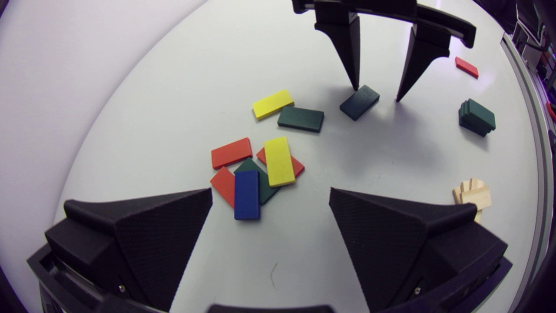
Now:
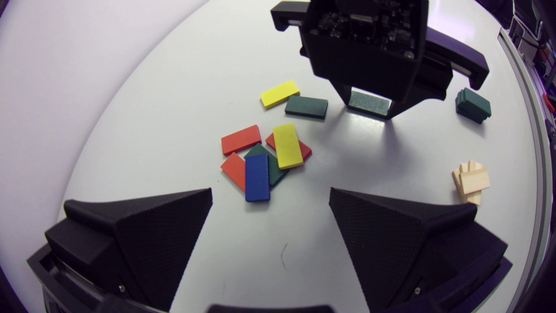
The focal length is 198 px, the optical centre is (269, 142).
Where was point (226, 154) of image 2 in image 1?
[215, 167]
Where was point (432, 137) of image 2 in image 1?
[433, 152]
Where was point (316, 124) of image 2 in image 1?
[311, 137]
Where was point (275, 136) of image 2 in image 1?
[266, 152]
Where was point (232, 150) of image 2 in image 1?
[222, 164]
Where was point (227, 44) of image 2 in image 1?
[221, 49]
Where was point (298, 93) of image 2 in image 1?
[292, 103]
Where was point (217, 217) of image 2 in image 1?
[207, 233]
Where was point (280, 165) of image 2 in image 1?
[271, 183]
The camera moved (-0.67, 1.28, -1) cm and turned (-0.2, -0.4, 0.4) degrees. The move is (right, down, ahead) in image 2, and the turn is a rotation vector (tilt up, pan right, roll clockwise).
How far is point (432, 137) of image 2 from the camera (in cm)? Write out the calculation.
Match in image 1: (433, 152)
Lens distortion: too large to triangulate
Depth by eye ≈ 14.4 cm
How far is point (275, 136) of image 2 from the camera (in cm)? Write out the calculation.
Match in image 1: (266, 152)
Lens distortion: small
With the camera's turn undone = (266, 152) rotated by (0.2, 0.4, -0.4) degrees = (267, 151)
Shift in y = 151 - 136 = 15 px
Pixels from centre = 151 - 142 = 9 px
Depth = (focal length * move down - pixels from centre * move ahead) / shift = (198 * 1.28 - 9 * (-1)) / 15 = (253.44 - (-9)) / 15 = 262.44 / 15 = 17.5 cm
